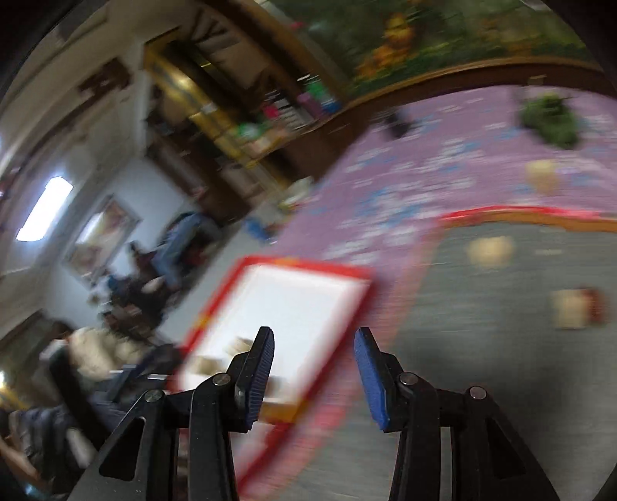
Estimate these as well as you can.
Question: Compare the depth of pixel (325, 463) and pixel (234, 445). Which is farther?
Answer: Pixel (234, 445)

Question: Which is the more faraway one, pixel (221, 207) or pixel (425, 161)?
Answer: Pixel (221, 207)

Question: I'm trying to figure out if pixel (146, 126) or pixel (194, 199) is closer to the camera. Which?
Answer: Pixel (146, 126)

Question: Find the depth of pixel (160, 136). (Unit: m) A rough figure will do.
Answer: About 2.7 meters

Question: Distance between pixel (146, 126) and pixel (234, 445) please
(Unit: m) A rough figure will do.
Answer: About 4.4 meters

